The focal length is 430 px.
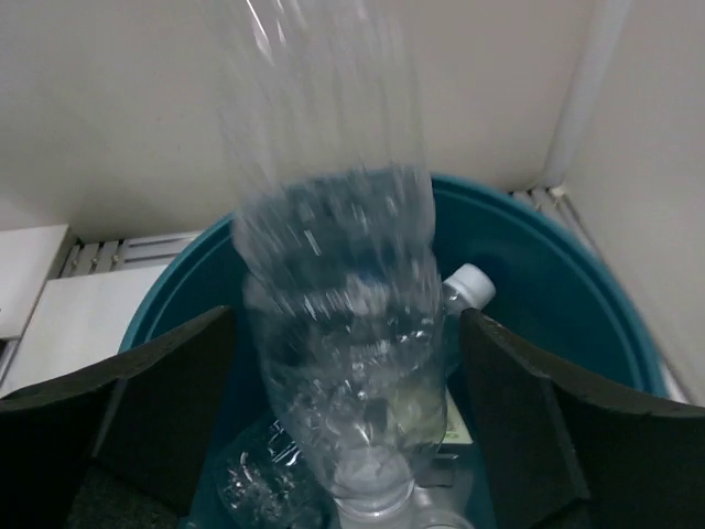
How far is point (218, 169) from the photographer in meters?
0.598

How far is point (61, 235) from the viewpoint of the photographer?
0.633 metres

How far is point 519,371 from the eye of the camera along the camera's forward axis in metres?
0.093

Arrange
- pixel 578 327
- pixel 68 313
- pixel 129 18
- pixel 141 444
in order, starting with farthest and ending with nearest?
1. pixel 68 313
2. pixel 129 18
3. pixel 578 327
4. pixel 141 444

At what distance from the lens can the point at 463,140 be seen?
0.608 meters

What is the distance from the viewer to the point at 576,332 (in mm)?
233

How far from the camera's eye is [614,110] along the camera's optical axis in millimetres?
523

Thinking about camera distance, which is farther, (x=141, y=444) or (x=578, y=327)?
(x=578, y=327)

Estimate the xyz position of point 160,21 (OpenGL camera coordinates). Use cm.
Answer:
(-21.2, 25.2, -44.9)

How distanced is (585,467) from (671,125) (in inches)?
19.43

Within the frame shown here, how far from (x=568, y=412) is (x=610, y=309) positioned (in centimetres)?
16.5

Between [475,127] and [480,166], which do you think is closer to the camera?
[475,127]

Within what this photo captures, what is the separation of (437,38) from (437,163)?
0.180 meters

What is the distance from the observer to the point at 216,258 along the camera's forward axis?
25.0 centimetres

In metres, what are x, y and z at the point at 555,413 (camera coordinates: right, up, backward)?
(0.034, -0.027, -0.075)

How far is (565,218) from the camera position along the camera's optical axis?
626 millimetres

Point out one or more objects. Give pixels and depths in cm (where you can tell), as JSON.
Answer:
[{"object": "teal bin", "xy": [573, 265], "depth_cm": 22.8}, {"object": "clear bottle", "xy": [336, 364]}, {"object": "white cap", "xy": [472, 284], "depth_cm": 27.8}]

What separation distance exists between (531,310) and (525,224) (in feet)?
0.182
